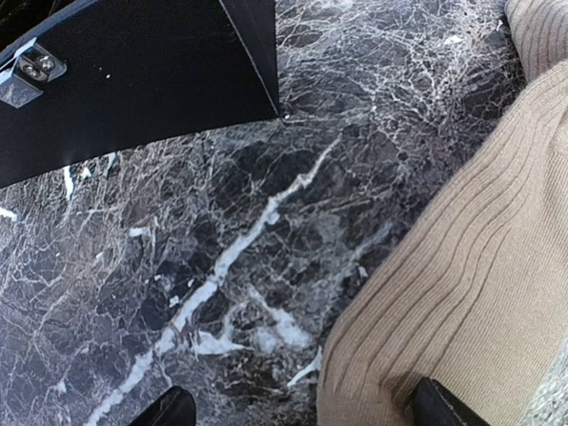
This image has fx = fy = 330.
> What tool-frame translation puts the tip on the tan ribbed sock seen at 471,304?
right 0.053 m, up 0.025 m, forward 0.013 m
